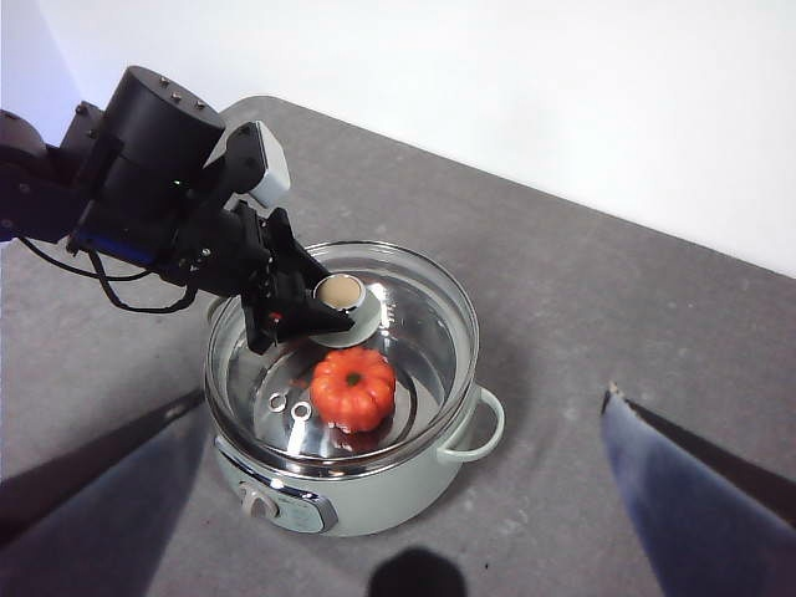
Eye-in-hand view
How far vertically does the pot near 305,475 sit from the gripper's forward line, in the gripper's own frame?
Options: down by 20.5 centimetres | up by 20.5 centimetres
down by 20.5 centimetres

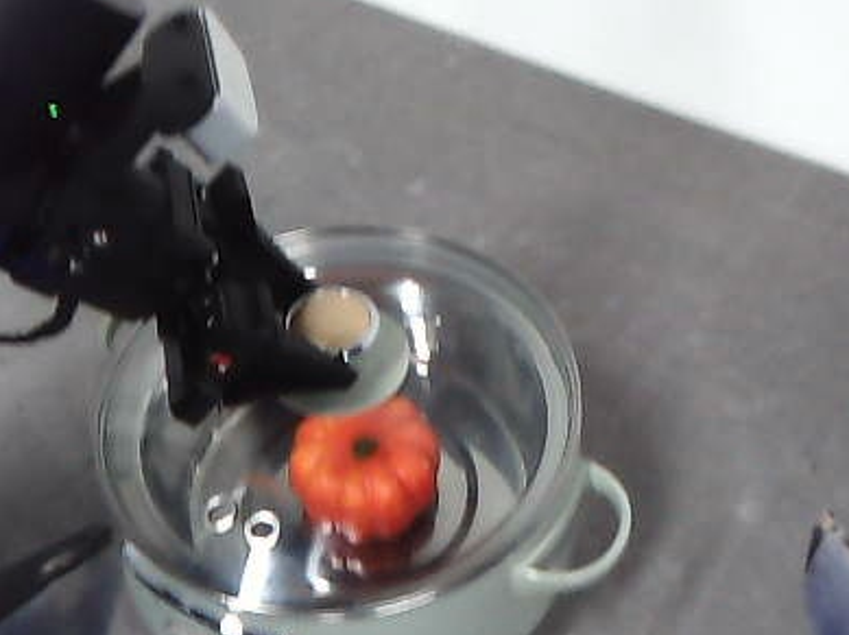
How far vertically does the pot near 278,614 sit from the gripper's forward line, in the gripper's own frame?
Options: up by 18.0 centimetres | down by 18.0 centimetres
down by 18.0 centimetres

